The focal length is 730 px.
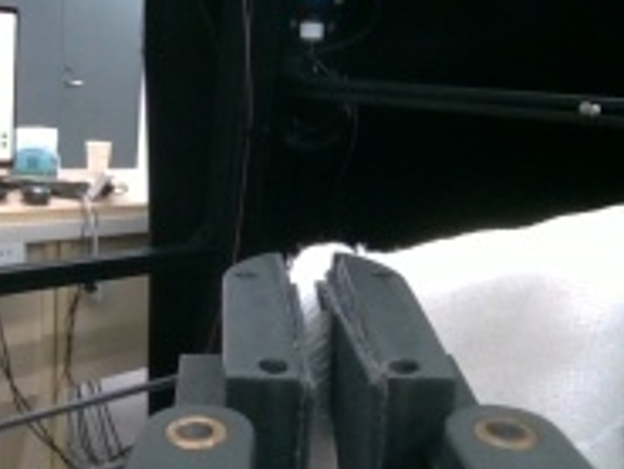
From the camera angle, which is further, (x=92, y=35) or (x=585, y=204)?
(x=92, y=35)

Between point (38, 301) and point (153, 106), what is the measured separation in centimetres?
50.2

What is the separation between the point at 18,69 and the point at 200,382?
1.750 m

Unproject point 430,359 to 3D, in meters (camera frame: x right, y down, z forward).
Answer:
(0.013, 0.014, 0.083)

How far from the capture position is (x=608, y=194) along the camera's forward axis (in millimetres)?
1122

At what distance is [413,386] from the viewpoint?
0.079m

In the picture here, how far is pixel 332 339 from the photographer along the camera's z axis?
0.096m

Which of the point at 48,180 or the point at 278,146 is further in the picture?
the point at 48,180

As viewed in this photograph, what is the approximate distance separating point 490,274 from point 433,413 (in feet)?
0.193

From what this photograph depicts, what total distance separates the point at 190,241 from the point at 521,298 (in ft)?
4.212

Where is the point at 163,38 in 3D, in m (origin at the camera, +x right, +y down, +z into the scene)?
(-0.261, -0.340, 1.276)

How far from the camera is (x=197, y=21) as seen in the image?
1300 mm

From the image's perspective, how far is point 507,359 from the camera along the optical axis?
13.7 centimetres

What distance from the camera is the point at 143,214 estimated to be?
164.0 cm

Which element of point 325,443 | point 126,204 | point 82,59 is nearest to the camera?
point 325,443

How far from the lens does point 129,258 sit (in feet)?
4.074

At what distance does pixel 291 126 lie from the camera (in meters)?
1.442

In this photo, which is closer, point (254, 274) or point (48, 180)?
point (254, 274)

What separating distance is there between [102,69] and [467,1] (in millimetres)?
4052

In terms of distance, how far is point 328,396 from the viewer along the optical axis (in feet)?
0.317

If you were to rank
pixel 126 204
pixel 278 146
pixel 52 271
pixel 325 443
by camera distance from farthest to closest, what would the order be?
pixel 126 204 > pixel 278 146 > pixel 52 271 > pixel 325 443

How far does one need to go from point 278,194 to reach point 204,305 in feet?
0.872

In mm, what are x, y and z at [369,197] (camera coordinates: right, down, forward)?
(103, -68, 1400)
